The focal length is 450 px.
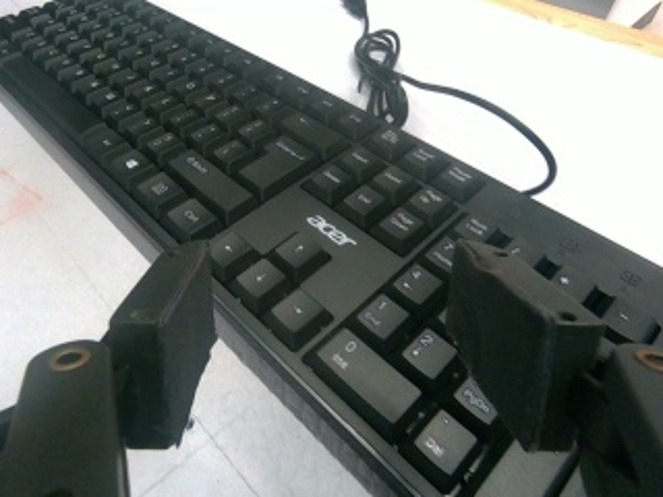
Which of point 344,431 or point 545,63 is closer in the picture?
point 344,431

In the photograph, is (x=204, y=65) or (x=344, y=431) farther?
(x=204, y=65)

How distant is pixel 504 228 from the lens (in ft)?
0.61

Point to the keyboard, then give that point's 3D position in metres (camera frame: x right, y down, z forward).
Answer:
(309, 174), at (-0.010, -0.033, 0.203)

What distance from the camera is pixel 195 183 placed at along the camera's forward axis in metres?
0.19

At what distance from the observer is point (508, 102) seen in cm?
29.5

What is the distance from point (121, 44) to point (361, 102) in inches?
6.21

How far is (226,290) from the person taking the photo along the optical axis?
0.16 meters

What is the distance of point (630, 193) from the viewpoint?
243mm

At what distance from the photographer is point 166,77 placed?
0.25m

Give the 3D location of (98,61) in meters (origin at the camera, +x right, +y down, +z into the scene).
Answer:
(-0.143, -0.115, 0.263)

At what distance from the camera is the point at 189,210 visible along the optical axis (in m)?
0.18

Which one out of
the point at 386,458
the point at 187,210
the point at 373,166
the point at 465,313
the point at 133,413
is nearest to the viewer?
the point at 133,413

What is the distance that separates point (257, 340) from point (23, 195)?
0.15 metres

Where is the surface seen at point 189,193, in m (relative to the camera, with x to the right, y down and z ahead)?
(-0.063, -0.024, 0.195)

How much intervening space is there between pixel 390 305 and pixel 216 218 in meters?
0.08

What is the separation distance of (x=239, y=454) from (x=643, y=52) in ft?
1.33

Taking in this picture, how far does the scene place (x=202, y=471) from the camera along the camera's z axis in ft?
0.44
